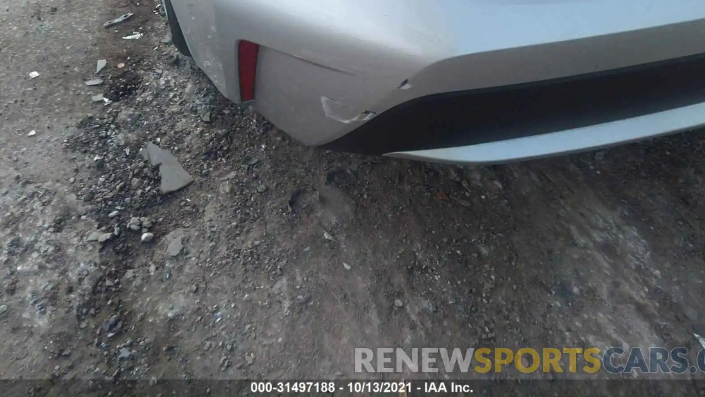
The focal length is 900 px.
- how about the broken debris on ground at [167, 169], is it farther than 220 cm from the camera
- No.
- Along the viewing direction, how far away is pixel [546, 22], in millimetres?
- 1247 mm.
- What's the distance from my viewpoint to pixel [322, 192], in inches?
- 67.6 in.
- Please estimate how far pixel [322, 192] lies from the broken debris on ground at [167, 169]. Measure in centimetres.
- 30.6 cm.
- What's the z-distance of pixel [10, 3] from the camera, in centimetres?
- 216.3 cm.
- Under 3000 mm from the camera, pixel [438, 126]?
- Yes.
